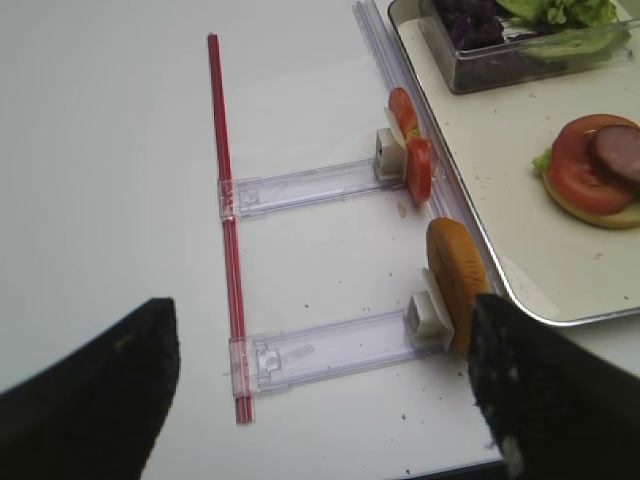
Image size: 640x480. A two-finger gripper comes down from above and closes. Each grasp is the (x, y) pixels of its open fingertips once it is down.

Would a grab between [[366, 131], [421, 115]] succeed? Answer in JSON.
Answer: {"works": true}

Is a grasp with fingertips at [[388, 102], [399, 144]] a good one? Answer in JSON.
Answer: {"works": false, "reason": "finger_hits_object"}

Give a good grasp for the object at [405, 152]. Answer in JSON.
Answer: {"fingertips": [[355, 155], [442, 143]]}

